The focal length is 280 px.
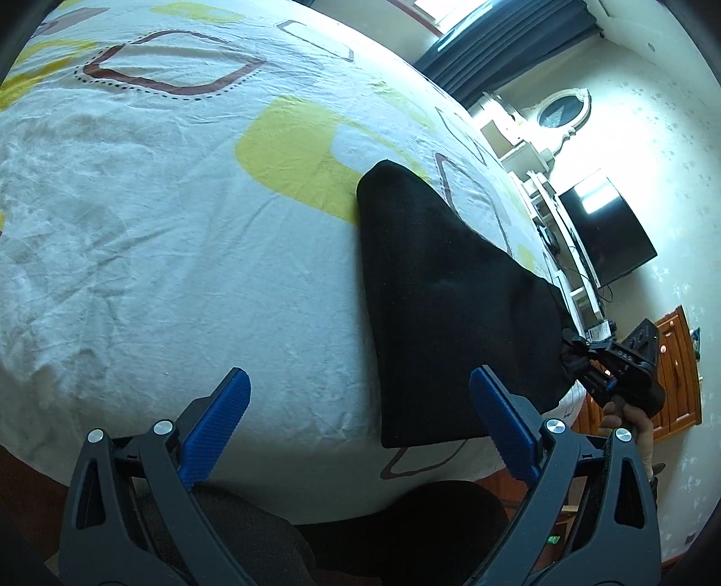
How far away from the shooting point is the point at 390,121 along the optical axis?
433mm

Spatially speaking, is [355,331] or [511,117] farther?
[511,117]

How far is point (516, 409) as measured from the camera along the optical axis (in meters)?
0.076

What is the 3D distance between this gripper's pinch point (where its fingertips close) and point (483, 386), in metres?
0.059

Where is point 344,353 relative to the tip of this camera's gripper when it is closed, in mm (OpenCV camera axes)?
(-10, 7, 52)

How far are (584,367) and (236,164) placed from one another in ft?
1.418

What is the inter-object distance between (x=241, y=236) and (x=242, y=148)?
90mm

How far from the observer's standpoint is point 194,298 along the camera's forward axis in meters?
0.131

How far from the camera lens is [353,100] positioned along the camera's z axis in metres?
0.387

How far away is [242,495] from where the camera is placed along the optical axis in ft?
0.439

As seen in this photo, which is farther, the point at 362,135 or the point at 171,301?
the point at 362,135

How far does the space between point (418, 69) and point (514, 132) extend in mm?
1336

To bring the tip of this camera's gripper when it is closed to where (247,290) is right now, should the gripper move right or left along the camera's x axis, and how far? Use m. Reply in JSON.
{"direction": "left", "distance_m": 0.066}

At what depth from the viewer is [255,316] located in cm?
15.3

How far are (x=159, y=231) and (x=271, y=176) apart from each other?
0.106 m

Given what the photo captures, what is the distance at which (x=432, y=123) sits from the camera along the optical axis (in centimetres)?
63.1

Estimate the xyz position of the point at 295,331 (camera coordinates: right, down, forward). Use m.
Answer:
(-0.039, 0.026, 0.167)

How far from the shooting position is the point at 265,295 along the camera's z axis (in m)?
0.163

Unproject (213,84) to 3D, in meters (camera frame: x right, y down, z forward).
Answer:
(-0.158, -0.223, 0.207)

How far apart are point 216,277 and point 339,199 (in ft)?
0.462

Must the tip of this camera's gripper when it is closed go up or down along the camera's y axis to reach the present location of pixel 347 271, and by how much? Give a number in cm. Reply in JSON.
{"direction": "up", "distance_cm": 4.9}

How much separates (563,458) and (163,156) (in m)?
0.262

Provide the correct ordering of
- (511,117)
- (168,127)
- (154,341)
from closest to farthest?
1. (154,341)
2. (168,127)
3. (511,117)

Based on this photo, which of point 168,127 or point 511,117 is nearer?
point 168,127

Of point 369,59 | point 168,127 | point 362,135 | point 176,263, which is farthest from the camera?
point 369,59

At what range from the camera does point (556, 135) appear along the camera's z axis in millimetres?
2003

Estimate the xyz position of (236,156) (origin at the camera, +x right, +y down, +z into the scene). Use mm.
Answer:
(-98, -107, 188)
